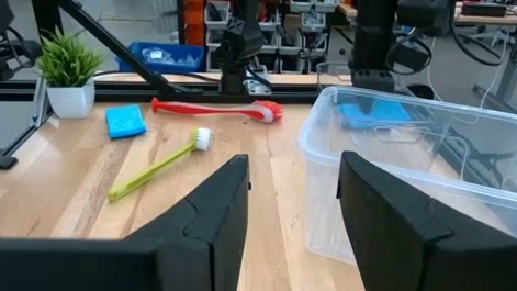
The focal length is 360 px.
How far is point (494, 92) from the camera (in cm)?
300.9
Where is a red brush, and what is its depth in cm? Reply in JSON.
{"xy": [262, 110], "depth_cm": 68.7}
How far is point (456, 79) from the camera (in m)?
3.26
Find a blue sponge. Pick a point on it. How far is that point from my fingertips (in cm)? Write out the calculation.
Where the fingertips would meet: at (291, 166), depth: about 10.9 cm
Blue sponge: at (124, 116), depth: about 67.0 cm
Forward = object depth - fingertip depth = 67.0 - 10.9 = 56.1 cm
Right of the fingertips: about -26.0 cm
Down from the fingertips: about 0.2 cm
Total distance = sqrt(forward^2 + right^2 + down^2) = sqrt(56.1^2 + (-26.0)^2 + 0.2^2) = 61.8 cm
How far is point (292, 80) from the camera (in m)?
0.87
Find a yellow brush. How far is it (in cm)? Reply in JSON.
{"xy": [200, 142], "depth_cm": 58.9}
